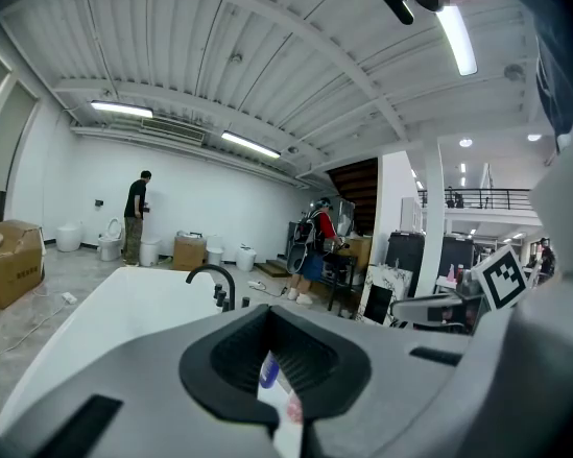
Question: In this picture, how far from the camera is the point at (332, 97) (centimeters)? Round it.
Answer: 170 centimeters

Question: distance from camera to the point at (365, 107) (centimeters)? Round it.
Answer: 177 centimeters

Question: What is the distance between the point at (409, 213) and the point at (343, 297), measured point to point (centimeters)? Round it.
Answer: 226 centimeters

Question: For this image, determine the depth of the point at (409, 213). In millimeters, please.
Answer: 2949 millimeters

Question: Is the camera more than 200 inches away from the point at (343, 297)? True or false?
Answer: False

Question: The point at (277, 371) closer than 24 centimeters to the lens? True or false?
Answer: False

